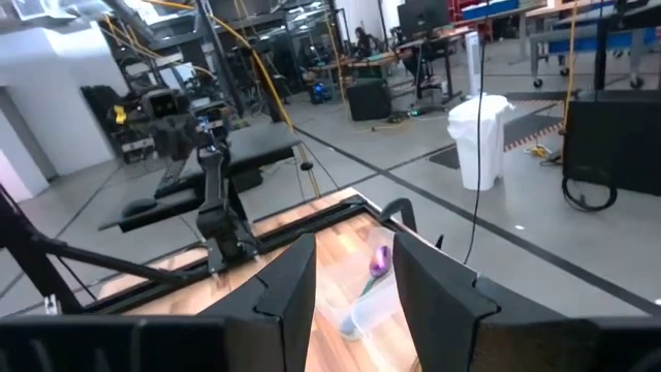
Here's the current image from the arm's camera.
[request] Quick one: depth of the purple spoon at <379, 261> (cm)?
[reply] roughly 64.5 cm
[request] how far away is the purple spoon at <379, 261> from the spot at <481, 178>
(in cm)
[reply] roughly 204.6 cm
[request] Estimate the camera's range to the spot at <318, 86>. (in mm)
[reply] roughly 5952 mm
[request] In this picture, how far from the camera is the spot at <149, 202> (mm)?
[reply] roughly 1195 mm
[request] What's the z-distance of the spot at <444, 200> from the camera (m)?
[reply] roughly 2.459 m
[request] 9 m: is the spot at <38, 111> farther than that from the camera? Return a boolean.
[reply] false
